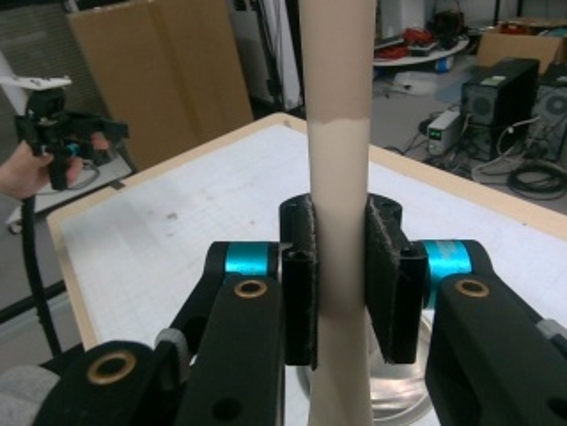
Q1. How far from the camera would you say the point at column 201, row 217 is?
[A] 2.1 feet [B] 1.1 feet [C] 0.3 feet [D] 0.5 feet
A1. A

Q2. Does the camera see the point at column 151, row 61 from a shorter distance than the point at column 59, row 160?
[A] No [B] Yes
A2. A

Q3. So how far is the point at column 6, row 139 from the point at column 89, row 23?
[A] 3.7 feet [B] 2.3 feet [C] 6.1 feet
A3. A

